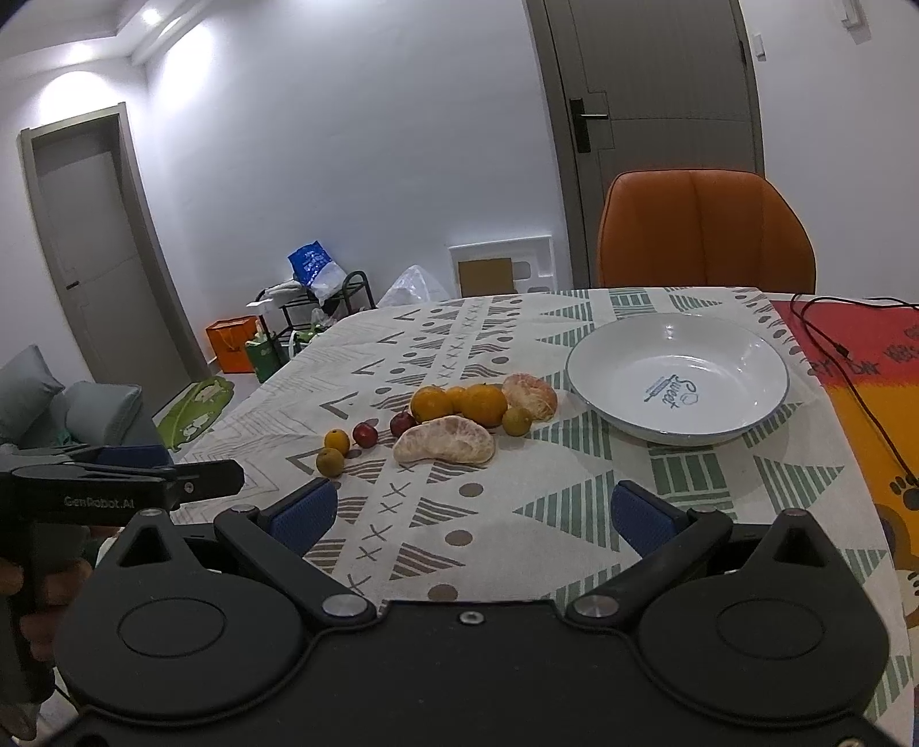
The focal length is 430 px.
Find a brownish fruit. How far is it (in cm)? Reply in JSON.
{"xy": [329, 461], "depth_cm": 35.8}
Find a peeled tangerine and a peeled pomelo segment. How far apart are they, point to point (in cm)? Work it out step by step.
Peeled tangerine: pixel (530, 395), depth ≈ 39.4 cm
Peeled pomelo segment: pixel (446, 441), depth ≈ 36.2 cm
Offset in the image plane ≈ 8.5 cm
Depth offset = 39.4 - 36.2 = 3.2 cm
Total distance = sqrt(offset in the image plane^2 + depth offset^2) = sqrt(8.5^2 + 3.2^2) = 9.1 cm
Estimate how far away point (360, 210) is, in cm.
189.8
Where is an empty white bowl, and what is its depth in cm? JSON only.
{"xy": [592, 374], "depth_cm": 39.1}
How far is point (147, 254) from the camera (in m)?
2.053
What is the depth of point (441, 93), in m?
1.521
